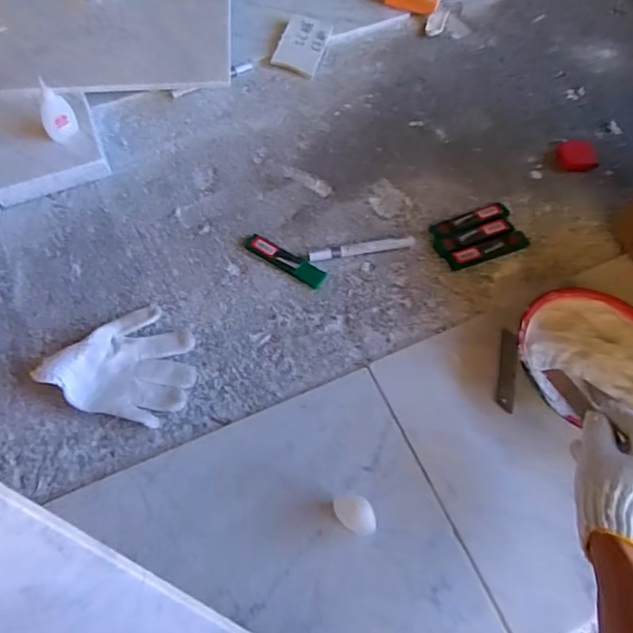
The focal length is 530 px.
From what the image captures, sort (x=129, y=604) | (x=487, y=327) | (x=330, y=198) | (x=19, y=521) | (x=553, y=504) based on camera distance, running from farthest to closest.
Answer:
1. (x=330, y=198)
2. (x=487, y=327)
3. (x=553, y=504)
4. (x=129, y=604)
5. (x=19, y=521)

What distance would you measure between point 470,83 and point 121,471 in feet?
2.591

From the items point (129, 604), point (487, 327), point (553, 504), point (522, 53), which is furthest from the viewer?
point (522, 53)

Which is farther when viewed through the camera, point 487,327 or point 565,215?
point 565,215

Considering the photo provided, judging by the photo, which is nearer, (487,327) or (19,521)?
(19,521)

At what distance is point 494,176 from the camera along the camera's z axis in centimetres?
79.6

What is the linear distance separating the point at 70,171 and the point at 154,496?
439 mm

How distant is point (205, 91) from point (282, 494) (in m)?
0.626

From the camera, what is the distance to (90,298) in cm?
67.0

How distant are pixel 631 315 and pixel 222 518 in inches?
19.72

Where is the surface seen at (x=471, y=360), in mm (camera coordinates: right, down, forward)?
(180, 49, 653)

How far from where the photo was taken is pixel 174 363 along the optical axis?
2.065 ft

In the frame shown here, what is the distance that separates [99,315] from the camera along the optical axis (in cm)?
65.7

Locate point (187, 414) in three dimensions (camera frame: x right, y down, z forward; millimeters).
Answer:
(-147, 109, 610)

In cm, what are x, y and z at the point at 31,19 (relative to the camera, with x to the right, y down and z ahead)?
(-47.7, -49.6, 81.8)

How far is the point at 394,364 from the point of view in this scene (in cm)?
64.5

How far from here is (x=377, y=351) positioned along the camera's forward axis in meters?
0.655

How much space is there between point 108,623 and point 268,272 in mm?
438

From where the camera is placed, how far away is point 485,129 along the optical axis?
84.1cm

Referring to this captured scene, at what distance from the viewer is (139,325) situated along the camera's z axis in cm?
64.0

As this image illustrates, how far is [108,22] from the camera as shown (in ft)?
2.723

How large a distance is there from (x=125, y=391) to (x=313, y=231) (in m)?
0.319

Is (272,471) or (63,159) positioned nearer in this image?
(272,471)
